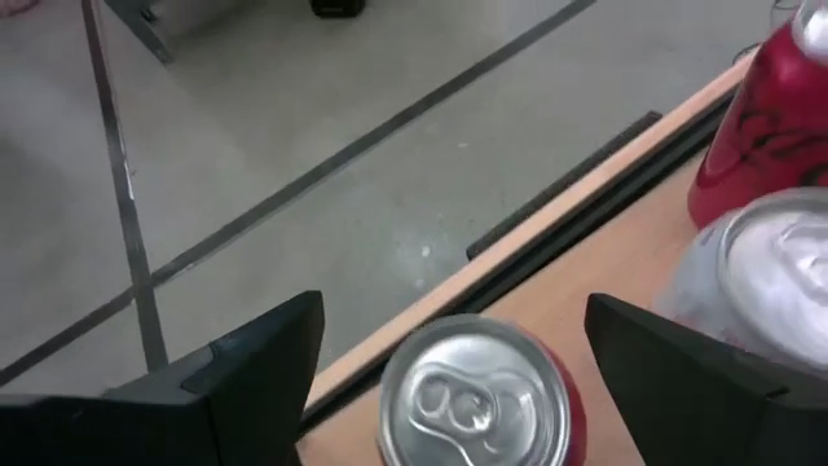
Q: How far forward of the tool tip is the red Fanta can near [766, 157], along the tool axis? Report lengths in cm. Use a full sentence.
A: The approach-axis offset between the TCP and the red Fanta can near [766, 157] is 8.6 cm.
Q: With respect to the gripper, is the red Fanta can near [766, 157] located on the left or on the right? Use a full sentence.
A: For alignment with the red Fanta can near [766, 157], the direction of travel is right.
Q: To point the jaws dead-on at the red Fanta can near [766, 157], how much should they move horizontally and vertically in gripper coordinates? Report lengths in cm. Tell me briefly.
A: Move 14.2 cm right and 2.6 cm up.
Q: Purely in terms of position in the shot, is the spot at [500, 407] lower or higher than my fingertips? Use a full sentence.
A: The spot at [500, 407] is lower in the shot.
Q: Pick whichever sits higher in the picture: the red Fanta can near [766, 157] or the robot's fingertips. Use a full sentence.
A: The red Fanta can near [766, 157] is higher in the picture.
